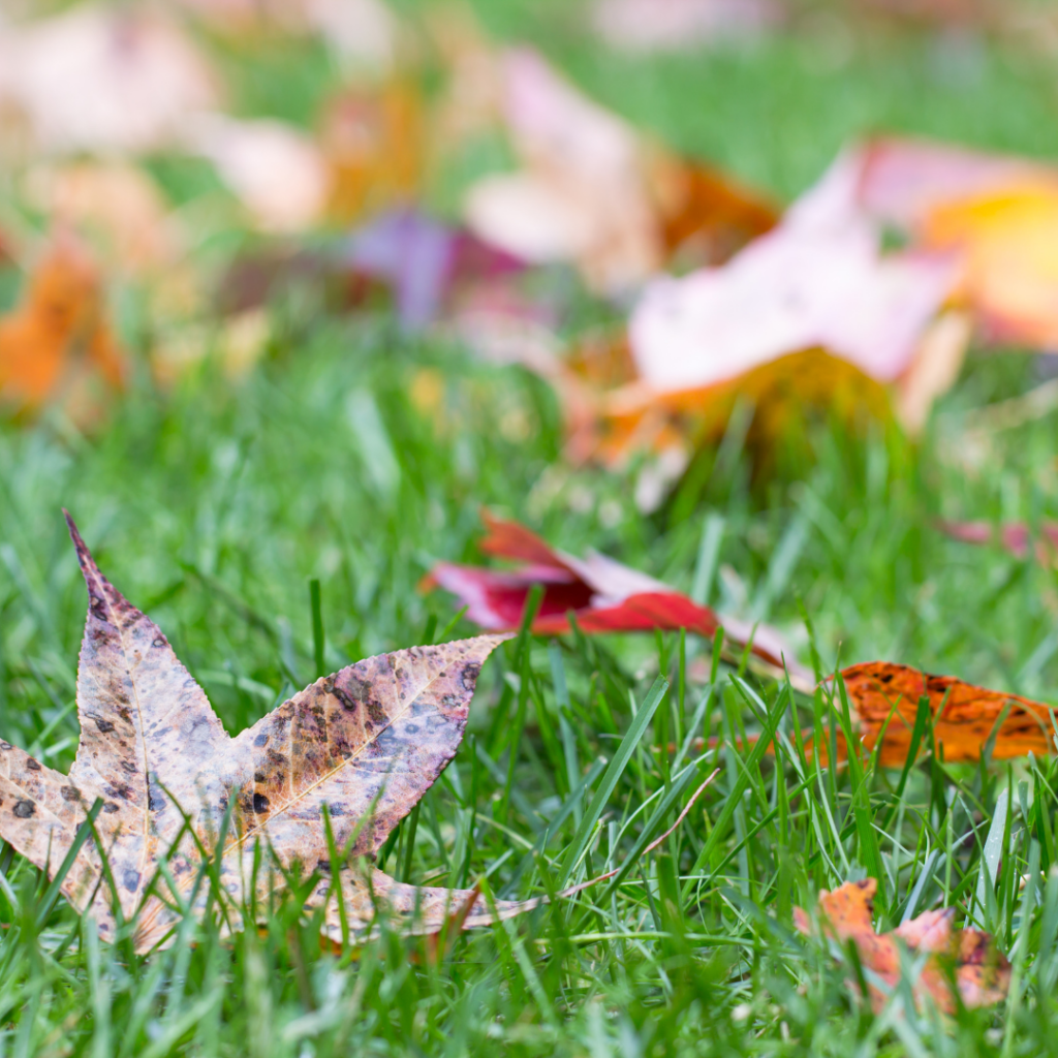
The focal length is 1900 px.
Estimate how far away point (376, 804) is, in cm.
37.8
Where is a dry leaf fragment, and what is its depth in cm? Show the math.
Pixel: (589, 597)
Edge pixels: (437, 565), (808, 673)
Size in the image = √((808 - 437)² + (673 - 565)²) = 386 px
True size ≈ 9.6 cm
Distance from the camera = focal length · true size / size in the image = 1900 · 9.6 / 386 = 47.3 cm
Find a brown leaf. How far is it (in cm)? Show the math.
Pixel: (916, 937)
Edge pixels: (798, 908), (1009, 986)
Size in the image = √((1009 - 798)² + (986 - 908)²) = 225 px
True size ≈ 4.3 cm
Distance from the camera = focal length · true size / size in the image = 1900 · 4.3 / 225 = 36.3 cm
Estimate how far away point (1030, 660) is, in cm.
48.5
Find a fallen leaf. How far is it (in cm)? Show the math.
Pixel: (783, 337)
Edge pixels: (570, 441), (958, 273)
Size in the image = √((958 - 570)² + (441 - 273)²) = 423 px
True size ≈ 13.8 cm
Distance from the camera = focal length · true size / size in the image = 1900 · 13.8 / 423 = 62.0 cm
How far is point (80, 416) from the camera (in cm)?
67.3
